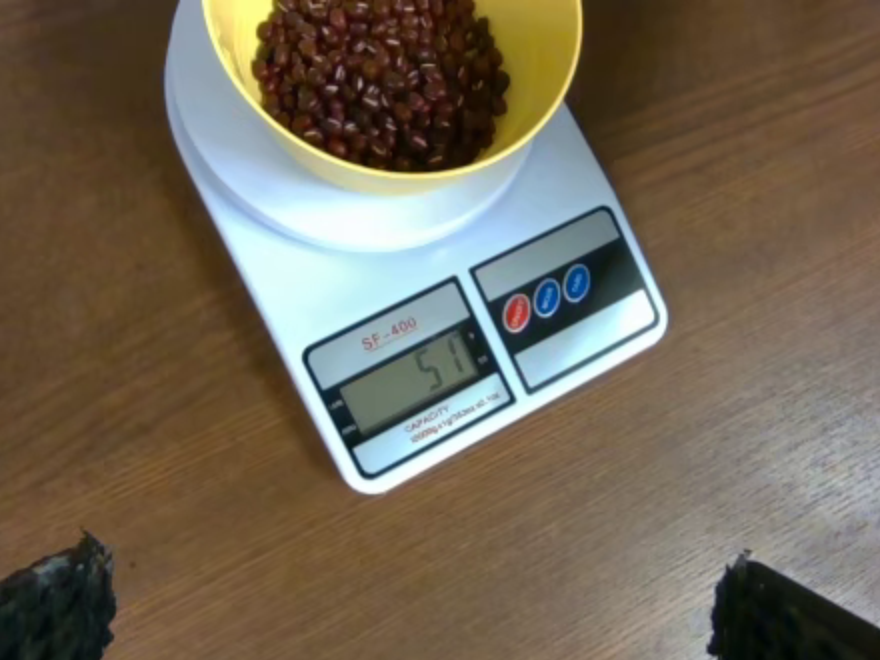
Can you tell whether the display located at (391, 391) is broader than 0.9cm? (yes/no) yes
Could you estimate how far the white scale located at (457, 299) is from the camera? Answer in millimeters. 256mm
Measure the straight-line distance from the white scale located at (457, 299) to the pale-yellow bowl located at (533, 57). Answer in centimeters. 9.2cm
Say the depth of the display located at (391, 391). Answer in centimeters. 25.0cm
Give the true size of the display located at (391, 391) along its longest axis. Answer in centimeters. 5.1cm
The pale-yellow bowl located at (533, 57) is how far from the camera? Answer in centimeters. 23.4cm
